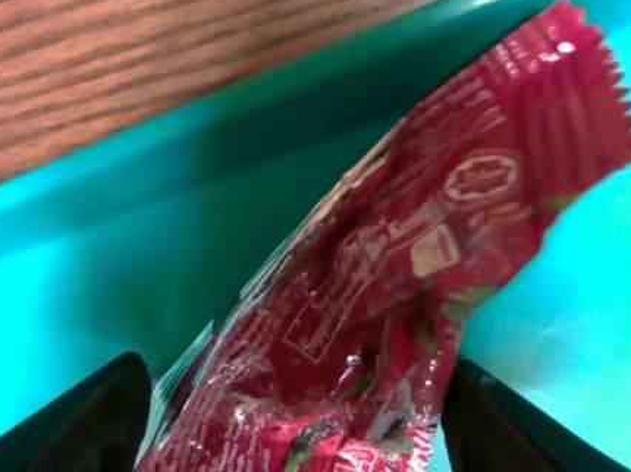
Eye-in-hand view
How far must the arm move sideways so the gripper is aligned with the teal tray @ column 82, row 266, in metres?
left: 0.046
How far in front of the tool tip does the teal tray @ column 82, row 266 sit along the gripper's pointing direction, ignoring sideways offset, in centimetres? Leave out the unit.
1.8
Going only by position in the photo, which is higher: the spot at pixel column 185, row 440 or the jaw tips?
the jaw tips
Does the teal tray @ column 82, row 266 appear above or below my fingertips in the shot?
above
